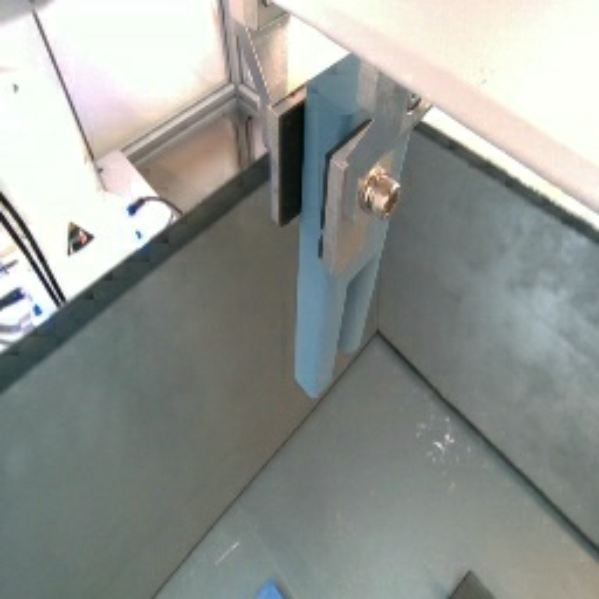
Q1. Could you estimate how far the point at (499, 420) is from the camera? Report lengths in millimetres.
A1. Approximately 427 mm

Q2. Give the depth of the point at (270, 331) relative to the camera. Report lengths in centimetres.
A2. Approximately 42.8 cm

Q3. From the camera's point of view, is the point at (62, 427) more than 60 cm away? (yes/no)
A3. No

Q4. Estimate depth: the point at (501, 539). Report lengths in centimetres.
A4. Approximately 39.2 cm

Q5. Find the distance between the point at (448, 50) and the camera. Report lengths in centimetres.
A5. Approximately 7.2 cm

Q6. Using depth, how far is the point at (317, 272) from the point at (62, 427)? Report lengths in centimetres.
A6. Approximately 28.6 cm

